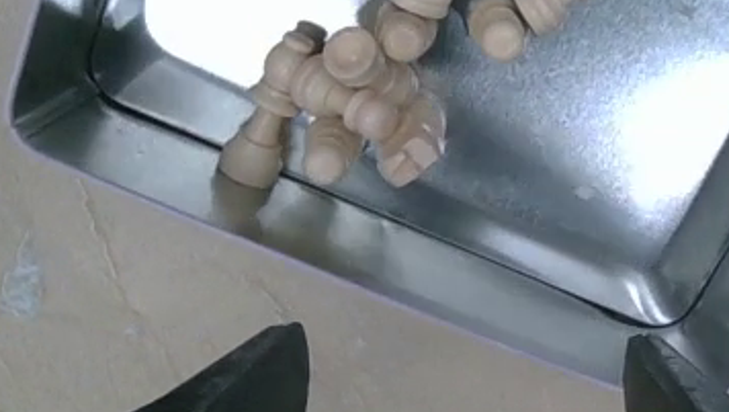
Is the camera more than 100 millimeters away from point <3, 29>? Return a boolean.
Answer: true
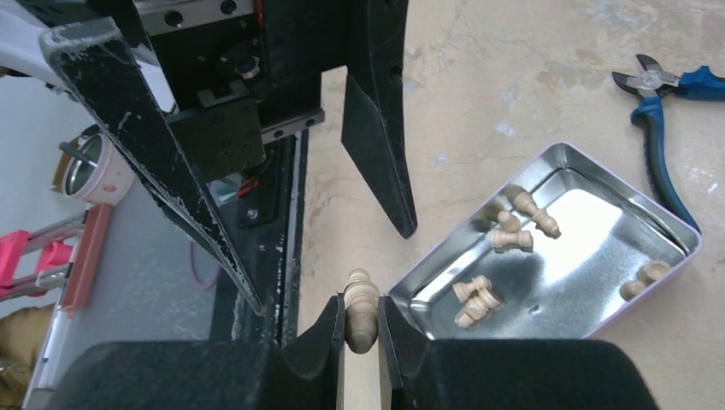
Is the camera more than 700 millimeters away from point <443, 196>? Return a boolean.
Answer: false
